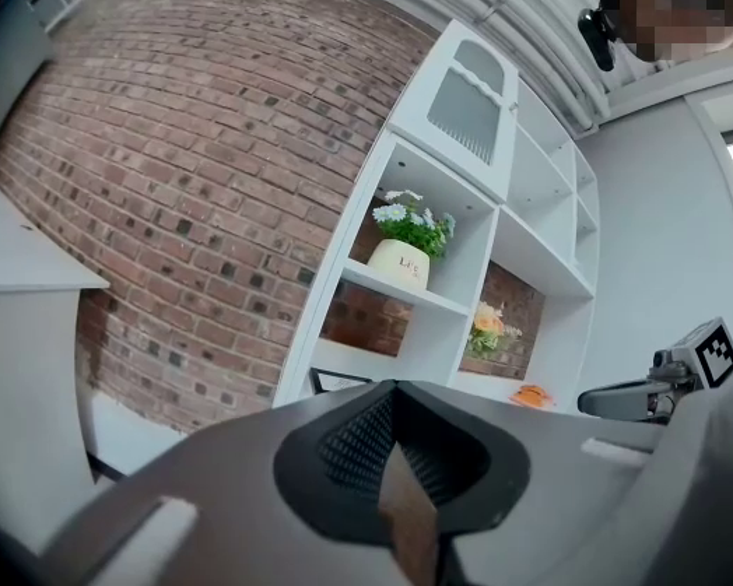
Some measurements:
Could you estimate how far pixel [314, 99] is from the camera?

55.1 centimetres

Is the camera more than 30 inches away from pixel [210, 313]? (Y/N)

N

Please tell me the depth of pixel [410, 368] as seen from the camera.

50.0 centimetres

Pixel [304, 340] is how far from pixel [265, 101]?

75.5 centimetres

